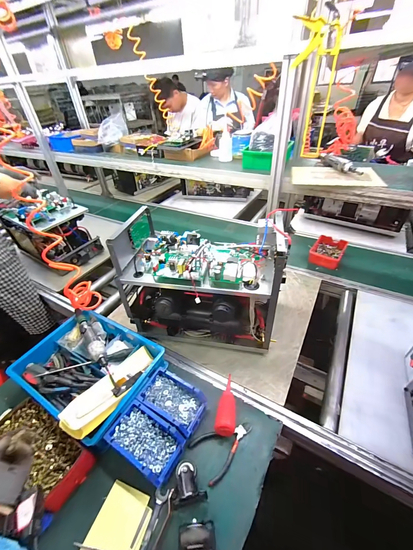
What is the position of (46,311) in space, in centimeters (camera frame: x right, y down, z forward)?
(-73.0, 16.7, 108.9)

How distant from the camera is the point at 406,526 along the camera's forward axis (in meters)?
0.843

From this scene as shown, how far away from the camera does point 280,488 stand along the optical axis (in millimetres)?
1132

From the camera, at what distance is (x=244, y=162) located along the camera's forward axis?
39.79 inches

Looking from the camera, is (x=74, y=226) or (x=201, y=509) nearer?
(x=201, y=509)

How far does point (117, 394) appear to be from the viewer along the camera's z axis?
59.7 cm

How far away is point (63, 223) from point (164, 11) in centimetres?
141.2

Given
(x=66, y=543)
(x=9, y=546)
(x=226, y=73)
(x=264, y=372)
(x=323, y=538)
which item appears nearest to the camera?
(x=9, y=546)

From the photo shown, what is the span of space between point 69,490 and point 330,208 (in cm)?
160.2

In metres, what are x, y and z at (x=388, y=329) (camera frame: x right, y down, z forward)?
(0.641, 0.193, 0.839)

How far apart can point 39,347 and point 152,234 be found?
1.665 feet

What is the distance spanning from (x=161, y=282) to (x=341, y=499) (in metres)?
1.198

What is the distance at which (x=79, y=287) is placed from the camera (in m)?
0.811

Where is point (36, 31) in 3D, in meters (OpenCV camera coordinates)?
(-1.001, -1.438, 1.401)

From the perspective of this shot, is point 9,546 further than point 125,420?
No

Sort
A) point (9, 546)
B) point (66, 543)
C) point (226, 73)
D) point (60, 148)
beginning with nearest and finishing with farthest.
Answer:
point (9, 546), point (66, 543), point (60, 148), point (226, 73)

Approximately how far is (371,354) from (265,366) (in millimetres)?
346

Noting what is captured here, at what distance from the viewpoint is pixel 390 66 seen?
4.576ft

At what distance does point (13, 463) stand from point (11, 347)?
115.5 cm

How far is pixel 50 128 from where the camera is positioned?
5.425 ft

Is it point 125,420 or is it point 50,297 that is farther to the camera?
point 50,297

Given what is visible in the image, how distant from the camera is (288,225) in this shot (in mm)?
1359

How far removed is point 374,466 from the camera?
1.832ft
